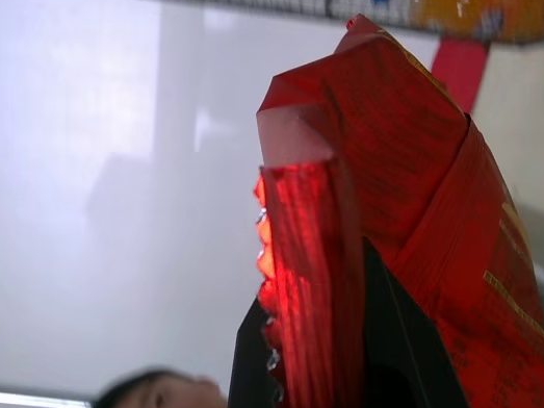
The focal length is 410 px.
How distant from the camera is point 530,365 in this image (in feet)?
0.344

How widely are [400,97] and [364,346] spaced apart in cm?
8.6

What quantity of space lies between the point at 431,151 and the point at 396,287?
0.066 m

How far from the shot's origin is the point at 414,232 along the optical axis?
0.357 ft

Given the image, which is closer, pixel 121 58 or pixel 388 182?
pixel 388 182

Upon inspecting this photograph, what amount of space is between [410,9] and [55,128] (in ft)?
2.390

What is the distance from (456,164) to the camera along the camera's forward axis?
0.128 metres

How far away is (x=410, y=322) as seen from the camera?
68mm

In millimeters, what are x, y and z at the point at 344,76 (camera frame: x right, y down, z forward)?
(20, -35, 114)

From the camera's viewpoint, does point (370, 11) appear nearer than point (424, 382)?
No

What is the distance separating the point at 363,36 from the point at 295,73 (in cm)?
4.0

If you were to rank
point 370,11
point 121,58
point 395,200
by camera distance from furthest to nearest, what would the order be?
1. point 121,58
2. point 370,11
3. point 395,200

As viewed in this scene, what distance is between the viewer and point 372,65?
0.400 ft

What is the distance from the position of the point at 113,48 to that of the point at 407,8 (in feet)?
1.910

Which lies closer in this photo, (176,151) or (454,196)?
(454,196)

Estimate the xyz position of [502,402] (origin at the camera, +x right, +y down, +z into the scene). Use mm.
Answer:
(55, 47, 95)

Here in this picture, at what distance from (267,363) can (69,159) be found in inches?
35.71

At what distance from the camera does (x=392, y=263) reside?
0.333ft

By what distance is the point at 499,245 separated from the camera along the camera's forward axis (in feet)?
0.402

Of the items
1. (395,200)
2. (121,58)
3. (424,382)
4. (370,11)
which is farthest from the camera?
(121,58)

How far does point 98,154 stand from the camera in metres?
0.853

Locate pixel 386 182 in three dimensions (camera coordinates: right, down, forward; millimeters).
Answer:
(31, -6, 112)

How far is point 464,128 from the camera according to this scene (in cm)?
13.8
